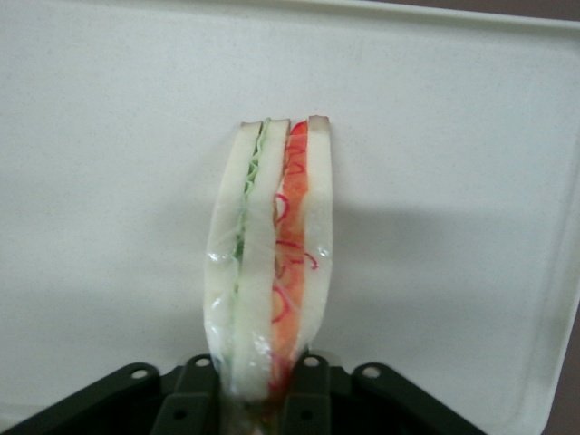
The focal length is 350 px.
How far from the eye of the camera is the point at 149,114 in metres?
0.181

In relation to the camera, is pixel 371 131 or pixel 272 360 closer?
pixel 272 360

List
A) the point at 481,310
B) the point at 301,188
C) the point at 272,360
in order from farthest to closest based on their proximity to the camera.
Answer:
the point at 481,310, the point at 301,188, the point at 272,360

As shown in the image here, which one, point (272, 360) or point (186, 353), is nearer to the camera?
point (272, 360)

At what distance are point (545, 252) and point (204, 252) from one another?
18.6 centimetres

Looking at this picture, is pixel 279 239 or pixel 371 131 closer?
pixel 279 239

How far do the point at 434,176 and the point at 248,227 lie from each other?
10.6cm

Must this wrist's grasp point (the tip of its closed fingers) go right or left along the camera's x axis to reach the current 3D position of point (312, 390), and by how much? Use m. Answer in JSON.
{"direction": "right", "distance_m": 0.018}

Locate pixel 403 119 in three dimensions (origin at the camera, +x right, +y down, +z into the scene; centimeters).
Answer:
(5.6, -5.2, 17.7)

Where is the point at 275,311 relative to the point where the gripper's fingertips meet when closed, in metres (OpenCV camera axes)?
(0.006, -0.021, -0.040)

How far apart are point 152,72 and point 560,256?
236mm

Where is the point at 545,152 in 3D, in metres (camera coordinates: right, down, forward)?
(0.130, -0.036, 0.180)

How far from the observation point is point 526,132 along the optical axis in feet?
0.585

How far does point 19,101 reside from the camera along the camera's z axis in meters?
0.178

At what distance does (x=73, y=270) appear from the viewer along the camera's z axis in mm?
196

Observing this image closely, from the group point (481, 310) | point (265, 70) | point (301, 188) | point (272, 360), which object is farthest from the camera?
point (481, 310)

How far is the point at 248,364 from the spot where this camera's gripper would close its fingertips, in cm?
4.6

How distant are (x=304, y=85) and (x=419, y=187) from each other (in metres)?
0.079

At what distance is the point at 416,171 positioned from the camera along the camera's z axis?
182 mm

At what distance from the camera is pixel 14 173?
185 mm

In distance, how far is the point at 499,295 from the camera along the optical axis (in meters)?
0.196

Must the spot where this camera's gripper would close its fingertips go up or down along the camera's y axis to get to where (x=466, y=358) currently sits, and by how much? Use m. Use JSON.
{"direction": "down", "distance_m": 0.027}

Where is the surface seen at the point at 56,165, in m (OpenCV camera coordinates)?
(-0.125, -0.030, 0.185)

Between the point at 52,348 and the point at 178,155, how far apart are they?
137 mm

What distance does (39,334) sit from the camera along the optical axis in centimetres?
20.2

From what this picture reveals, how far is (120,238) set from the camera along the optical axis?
0.193 m

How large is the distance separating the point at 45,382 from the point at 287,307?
179mm
